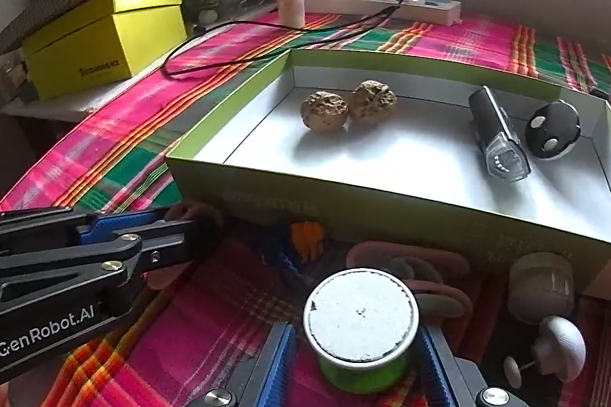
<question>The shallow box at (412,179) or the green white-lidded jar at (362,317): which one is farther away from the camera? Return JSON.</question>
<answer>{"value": "shallow box"}</answer>
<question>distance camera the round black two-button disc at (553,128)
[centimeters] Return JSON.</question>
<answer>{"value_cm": 17.8}</answer>
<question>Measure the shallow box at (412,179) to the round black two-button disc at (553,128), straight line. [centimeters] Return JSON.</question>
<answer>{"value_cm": 9.8}</answer>
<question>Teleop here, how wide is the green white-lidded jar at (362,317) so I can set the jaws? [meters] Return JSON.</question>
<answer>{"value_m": 0.033}</answer>
